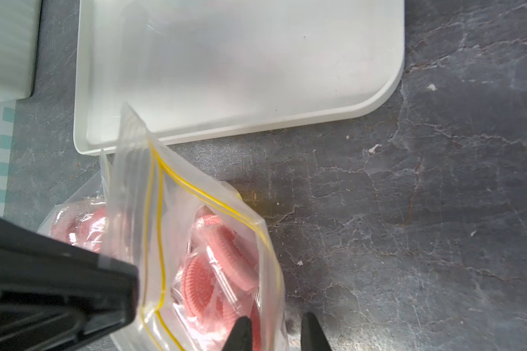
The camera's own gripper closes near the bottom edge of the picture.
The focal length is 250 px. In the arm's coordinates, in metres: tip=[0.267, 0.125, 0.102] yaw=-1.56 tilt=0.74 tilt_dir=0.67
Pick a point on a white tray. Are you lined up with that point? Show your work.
White tray: at (223, 58)
Going straight down, the gripper lands at: (336, 283)
Error right in the image: about -0.103 m
Error up in the image: about 0.184 m
Image right, in the arm's axes = (cos(yaw), sin(yaw)) = (cos(-1.56), sin(-1.56)) = (0.011, -1.000)
Image up, in the arm's axes = (-sin(yaw), cos(yaw)) = (1.000, 0.011)
Move = error right * image right + error up * image up = -0.103 * (0.011, -1.000) + 0.184 * (1.000, 0.011) = (0.183, 0.105) m
Target = tip + move = (0.267, 0.125) + (0.183, 0.105) = (0.450, 0.230) m
Length of the move = sqrt(0.183^2 + 0.105^2) = 0.211 m
Lined up (within 0.02 m)? 0.211 >= 0.02, so no
